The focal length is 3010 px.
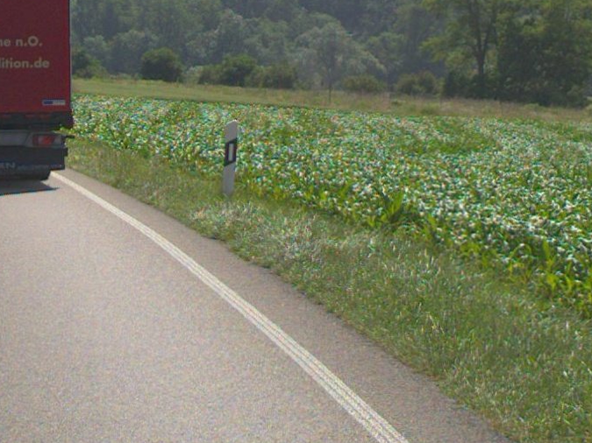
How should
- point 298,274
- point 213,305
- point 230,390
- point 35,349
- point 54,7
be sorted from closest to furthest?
point 230,390, point 35,349, point 213,305, point 298,274, point 54,7

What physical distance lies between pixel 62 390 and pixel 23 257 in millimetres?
9506

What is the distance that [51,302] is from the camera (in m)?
19.5

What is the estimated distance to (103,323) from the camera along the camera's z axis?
59.1 feet

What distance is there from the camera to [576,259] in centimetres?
2703

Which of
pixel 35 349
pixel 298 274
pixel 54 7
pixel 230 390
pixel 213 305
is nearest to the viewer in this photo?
pixel 230 390

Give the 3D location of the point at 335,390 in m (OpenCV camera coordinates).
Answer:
(0.18, 0.80, 14.36)

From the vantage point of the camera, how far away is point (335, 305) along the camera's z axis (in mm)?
19197

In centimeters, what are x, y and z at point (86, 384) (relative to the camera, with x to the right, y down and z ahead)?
(-101, 78, 1448)

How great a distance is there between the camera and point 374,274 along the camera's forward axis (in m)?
19.8

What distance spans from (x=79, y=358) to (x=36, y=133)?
69.0ft

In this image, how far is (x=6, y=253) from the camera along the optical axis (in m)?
24.3

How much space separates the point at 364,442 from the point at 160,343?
14.4ft

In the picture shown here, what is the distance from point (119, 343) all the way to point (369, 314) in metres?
2.19

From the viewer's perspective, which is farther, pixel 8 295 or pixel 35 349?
pixel 8 295

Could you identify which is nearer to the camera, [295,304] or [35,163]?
[295,304]

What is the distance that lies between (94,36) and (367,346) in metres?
20.0

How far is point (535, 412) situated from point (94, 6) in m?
23.5

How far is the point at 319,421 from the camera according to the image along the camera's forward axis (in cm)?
1308

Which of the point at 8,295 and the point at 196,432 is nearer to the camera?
the point at 196,432

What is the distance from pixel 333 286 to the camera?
20.2 metres

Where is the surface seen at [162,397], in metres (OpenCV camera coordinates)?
(-0.62, 0.82, 14.08)

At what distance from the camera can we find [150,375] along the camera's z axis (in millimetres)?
14951
